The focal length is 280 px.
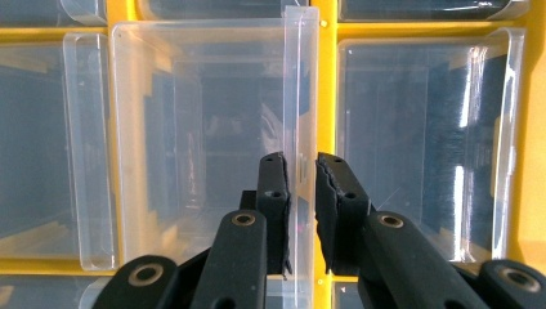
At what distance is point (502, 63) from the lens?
0.13m

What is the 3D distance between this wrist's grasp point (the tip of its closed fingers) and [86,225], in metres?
0.10

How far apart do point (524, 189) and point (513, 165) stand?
0.038ft

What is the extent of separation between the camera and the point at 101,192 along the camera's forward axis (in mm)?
124

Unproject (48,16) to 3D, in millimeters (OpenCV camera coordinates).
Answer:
(-111, -68, 137)

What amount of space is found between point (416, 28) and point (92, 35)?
14.7 cm

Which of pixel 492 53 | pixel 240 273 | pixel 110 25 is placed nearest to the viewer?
pixel 240 273

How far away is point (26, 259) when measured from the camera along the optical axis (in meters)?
0.14

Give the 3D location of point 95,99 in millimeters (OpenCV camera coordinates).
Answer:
(-80, -25, 126)

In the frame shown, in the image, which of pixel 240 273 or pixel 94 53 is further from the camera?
pixel 94 53

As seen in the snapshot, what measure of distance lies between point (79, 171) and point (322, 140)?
0.11m

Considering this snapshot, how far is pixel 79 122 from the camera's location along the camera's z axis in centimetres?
13.1

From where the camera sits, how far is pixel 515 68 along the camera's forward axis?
123 mm

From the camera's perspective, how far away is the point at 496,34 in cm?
12.7

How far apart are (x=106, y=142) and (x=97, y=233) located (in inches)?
1.60

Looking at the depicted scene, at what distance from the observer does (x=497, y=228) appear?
13.4cm

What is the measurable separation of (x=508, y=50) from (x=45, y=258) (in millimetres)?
242

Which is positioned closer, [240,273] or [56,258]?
[240,273]

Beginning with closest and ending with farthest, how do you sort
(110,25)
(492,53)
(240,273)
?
(240,273), (110,25), (492,53)

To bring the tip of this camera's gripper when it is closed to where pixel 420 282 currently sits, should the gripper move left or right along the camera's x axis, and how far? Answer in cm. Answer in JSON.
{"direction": "right", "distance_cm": 1.8}

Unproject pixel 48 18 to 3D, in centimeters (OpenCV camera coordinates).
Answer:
(-11.1, -6.7, 13.7)

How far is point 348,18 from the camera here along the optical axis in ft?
0.44

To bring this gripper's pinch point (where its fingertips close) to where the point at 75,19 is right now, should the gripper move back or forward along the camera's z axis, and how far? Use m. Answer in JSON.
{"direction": "forward", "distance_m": 0.020}

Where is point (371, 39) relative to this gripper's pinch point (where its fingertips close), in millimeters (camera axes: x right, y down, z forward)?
(39, -63, 24)

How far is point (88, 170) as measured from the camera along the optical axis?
12.9 centimetres

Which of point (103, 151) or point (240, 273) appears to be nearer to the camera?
point (240, 273)

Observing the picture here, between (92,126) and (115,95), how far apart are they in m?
0.02
